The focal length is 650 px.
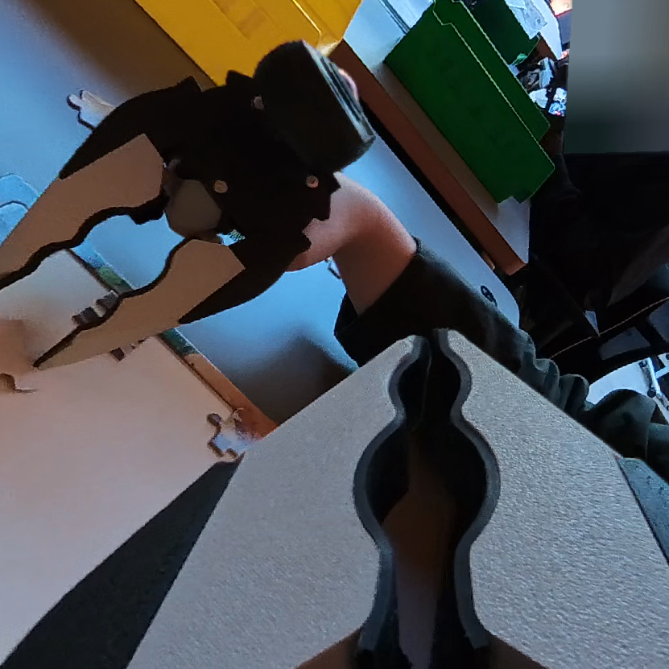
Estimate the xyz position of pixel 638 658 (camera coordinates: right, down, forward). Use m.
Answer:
(0.032, 0.034, 0.060)

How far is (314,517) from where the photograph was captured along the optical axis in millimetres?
86

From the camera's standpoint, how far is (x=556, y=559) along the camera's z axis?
0.241 ft

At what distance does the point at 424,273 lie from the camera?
17.41 inches

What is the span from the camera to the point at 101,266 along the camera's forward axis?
39.0 centimetres

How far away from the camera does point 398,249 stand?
435 mm

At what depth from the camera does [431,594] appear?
1.400 ft

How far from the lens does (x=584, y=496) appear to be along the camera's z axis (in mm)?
83

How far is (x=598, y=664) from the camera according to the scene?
0.199ft

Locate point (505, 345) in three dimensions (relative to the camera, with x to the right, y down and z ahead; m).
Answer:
(0.129, 0.011, 0.456)

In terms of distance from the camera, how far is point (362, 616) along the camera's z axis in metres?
0.070
